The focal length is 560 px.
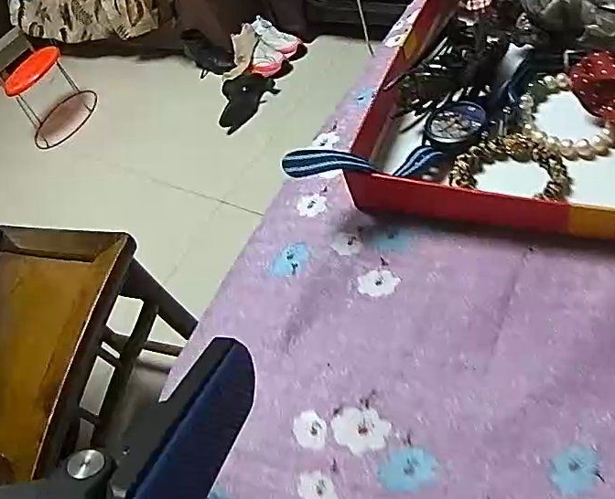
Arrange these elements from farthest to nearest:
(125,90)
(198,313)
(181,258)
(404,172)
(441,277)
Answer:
(125,90)
(181,258)
(198,313)
(404,172)
(441,277)

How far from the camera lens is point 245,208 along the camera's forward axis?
1492 millimetres

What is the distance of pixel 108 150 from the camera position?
192.0 centimetres

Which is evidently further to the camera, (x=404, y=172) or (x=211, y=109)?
(x=211, y=109)

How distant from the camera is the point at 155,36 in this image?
204.7cm

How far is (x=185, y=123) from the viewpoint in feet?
5.989

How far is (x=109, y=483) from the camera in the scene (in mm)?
80

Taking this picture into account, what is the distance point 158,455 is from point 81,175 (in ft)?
6.552

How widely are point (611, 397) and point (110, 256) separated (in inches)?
28.88

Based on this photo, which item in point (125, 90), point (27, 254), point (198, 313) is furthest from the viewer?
point (125, 90)

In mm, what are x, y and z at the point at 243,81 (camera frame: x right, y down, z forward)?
(-226, -538, 1795)

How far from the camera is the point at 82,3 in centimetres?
212.8

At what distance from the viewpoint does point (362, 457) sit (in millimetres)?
242

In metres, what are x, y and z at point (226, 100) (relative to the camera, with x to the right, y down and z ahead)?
(-0.282, -0.479, 1.810)

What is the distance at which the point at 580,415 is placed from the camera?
21.9cm

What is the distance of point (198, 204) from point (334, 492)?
139.0cm

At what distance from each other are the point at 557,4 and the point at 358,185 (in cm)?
16.6

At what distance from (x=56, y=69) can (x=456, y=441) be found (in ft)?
9.329

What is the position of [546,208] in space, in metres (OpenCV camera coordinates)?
(0.118, -0.019, 0.260)

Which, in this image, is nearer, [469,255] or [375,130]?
[469,255]

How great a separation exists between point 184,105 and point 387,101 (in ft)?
5.494

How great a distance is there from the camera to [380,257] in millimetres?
308

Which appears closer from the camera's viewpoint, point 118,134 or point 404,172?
point 404,172
